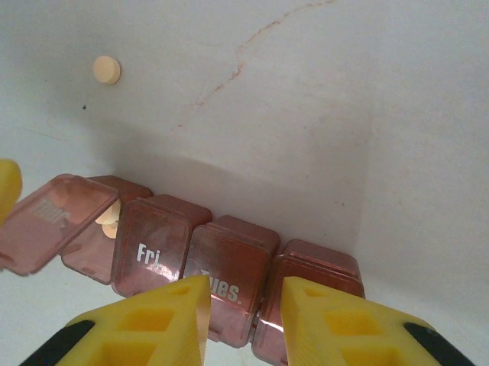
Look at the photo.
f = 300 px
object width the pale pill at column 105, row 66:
12 mm
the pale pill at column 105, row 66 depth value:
125 mm
